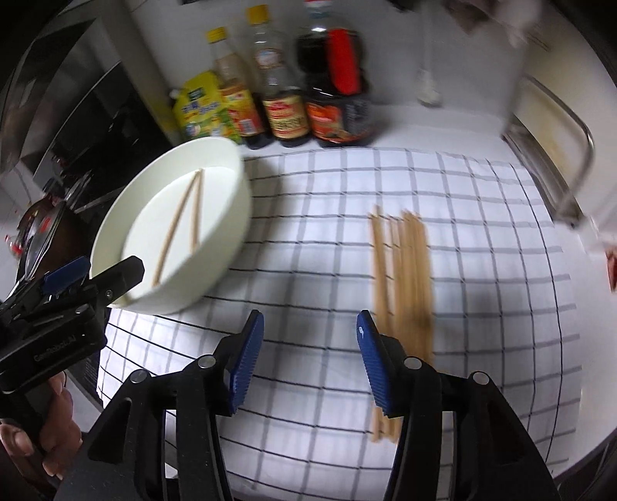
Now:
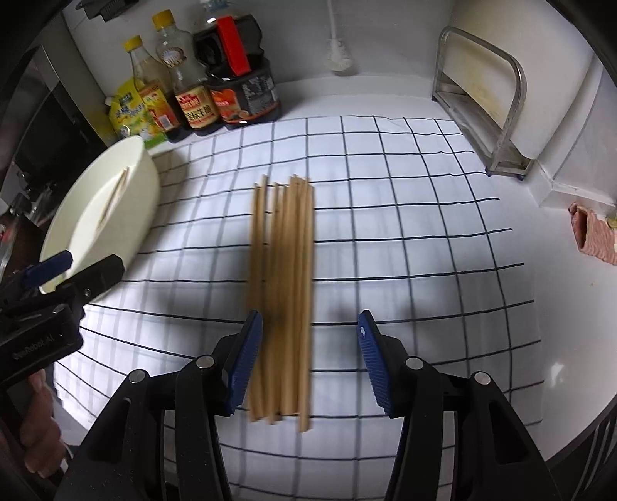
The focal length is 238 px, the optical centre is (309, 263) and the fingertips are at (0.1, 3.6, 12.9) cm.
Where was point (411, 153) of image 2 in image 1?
[498, 200]
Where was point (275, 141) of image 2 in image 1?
[381, 170]
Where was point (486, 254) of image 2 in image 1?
[551, 298]
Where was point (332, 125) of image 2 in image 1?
[431, 161]
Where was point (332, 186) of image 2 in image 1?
[439, 225]
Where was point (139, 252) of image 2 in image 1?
[231, 268]
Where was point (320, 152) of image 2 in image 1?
[424, 189]
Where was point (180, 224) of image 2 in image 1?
[284, 244]
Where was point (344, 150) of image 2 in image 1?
[446, 190]
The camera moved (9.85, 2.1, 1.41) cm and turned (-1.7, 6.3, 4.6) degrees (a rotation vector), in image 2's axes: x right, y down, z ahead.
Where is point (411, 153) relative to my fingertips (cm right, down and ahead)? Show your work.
Match in image 1: (498, 200)
Lens distortion: too large to triangulate
Depth ≈ 24.8 cm
Right of the camera ≈ 12.4 cm
Down from the camera ≈ -13.3 cm
Offset = (right, down, depth) − fingertips = (12.4, -13.3, 24.8) − (0.1, 3.6, 12.9) = (12.3, -16.9, 11.9) cm
Between the fingers? no
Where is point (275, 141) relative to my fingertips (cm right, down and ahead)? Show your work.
Match in image 1: (381, 170)
Lens distortion: too large to triangulate
Depth ≈ 28.4 cm
Right of the camera ≈ -4.6 cm
Down from the camera ≈ -16.2 cm
Offset = (right, down, depth) − fingertips = (-4.6, -16.2, 28.4) − (0.1, 3.6, 12.9) = (-4.7, -19.8, 15.5) cm
Between the fingers? no
